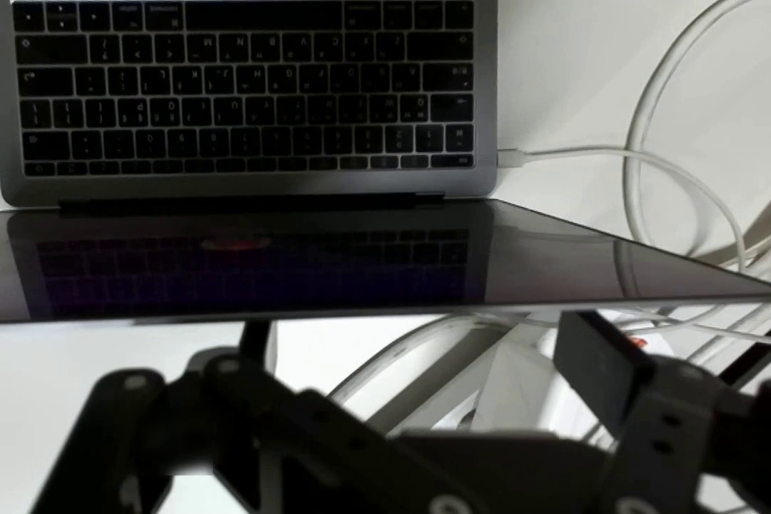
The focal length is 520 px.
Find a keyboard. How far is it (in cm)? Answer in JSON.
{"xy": [193, 86], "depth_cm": 31.0}
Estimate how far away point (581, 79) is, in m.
0.333
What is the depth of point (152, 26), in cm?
30.6
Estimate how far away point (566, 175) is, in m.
0.338
